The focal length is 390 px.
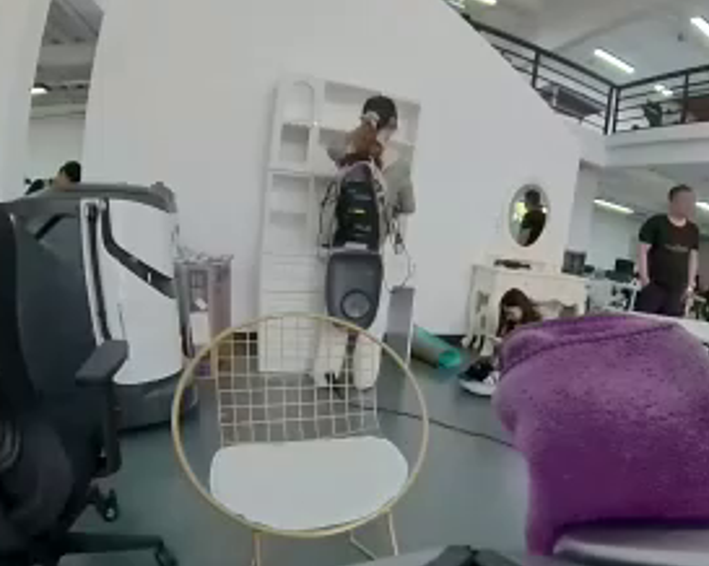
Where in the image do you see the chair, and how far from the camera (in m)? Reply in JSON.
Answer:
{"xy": [297, 447], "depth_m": 0.878}

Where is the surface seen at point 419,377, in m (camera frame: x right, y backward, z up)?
(0.412, -2.500, -0.617)

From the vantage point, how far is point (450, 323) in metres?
3.24

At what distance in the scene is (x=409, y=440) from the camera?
5.702 ft

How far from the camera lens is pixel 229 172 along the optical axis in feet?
8.90

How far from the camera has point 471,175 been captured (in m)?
3.07

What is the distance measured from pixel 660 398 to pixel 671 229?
3081mm

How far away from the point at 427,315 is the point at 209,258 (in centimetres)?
171.2

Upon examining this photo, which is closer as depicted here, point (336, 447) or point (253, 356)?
point (336, 447)

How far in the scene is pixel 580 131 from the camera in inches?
192.18

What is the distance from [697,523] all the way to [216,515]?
1.44 m

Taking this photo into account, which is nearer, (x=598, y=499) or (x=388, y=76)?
(x=598, y=499)

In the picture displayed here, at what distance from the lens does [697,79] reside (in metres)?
3.65

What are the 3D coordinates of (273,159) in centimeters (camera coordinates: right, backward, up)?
(-53.5, -264.6, 80.3)

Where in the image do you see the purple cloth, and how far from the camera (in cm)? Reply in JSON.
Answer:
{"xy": [632, 432], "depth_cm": 8.5}

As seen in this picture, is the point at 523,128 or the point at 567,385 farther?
the point at 523,128

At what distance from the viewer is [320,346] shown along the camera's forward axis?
2.36 metres

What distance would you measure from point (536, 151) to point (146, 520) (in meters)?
3.63

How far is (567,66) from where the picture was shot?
15.327 ft
